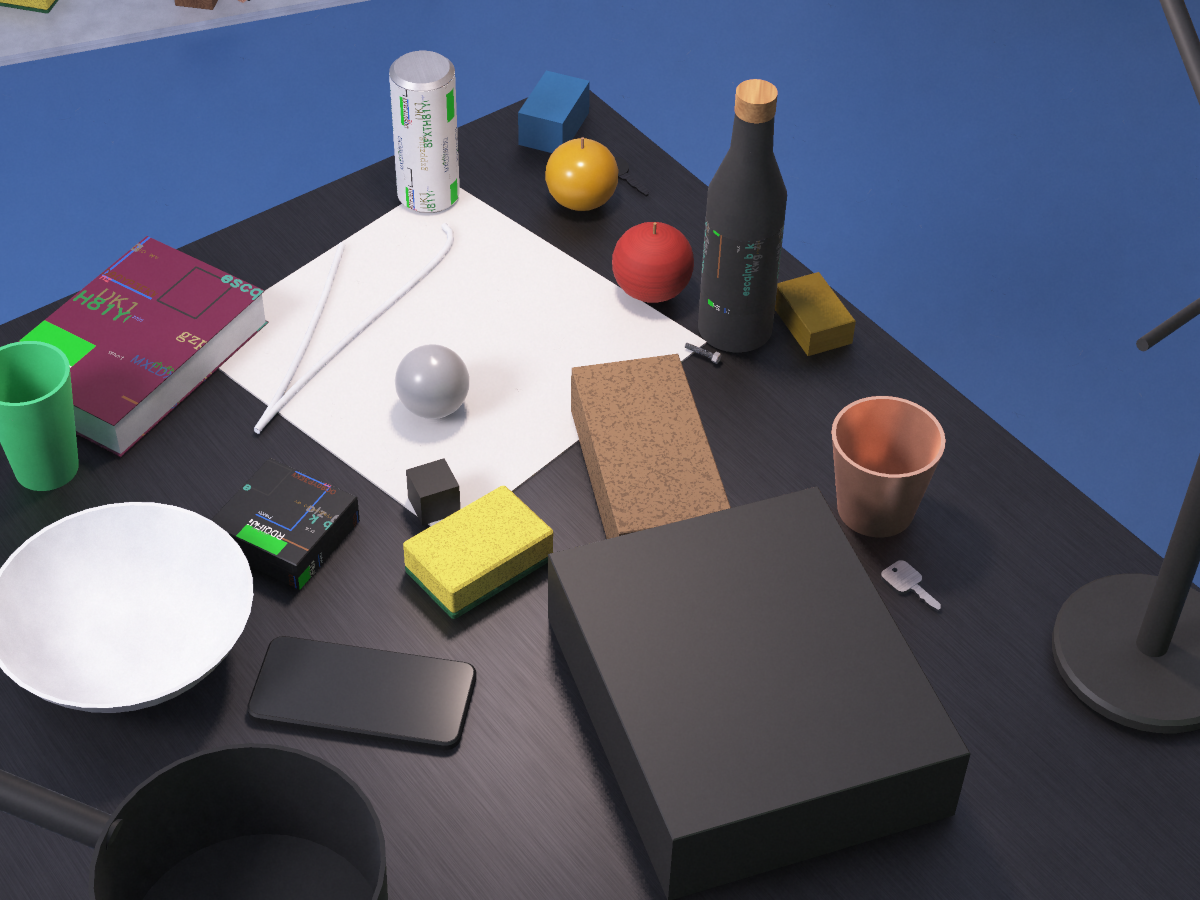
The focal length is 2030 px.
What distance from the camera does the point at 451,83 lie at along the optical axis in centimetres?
163.5

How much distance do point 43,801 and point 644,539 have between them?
43.0 cm

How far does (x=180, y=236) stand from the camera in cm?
267.8

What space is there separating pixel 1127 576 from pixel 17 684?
0.775 metres

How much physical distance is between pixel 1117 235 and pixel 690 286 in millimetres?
1231

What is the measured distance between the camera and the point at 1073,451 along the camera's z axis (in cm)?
243.8

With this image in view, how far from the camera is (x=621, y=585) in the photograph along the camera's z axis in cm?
135.2

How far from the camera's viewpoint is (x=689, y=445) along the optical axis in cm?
147.1

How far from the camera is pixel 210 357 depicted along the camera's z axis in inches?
61.83

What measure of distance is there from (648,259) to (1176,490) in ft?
3.418

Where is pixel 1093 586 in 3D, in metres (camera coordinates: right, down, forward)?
(0.349, 0.096, 1.432)

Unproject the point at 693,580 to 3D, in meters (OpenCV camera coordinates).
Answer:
(0.063, 0.087, 1.356)

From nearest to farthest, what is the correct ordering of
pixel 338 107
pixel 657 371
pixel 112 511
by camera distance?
pixel 112 511, pixel 657 371, pixel 338 107

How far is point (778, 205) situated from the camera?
1514 millimetres

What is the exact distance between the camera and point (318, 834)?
127.8 centimetres

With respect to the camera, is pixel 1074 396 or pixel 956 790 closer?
pixel 956 790

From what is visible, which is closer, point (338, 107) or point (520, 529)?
point (520, 529)
